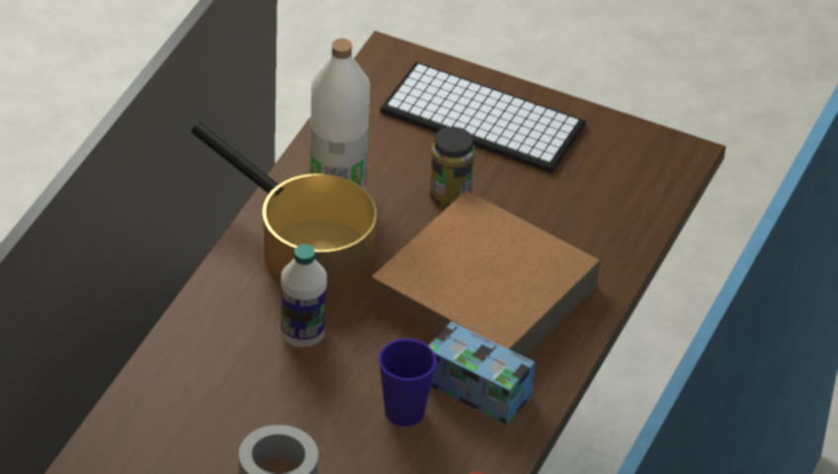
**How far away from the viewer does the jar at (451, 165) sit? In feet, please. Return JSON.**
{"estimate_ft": 16.2}

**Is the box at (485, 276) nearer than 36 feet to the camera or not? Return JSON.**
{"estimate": true}

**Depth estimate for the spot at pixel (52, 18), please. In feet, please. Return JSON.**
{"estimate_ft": 20.5}

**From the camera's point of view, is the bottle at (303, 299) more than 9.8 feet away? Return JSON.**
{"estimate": true}

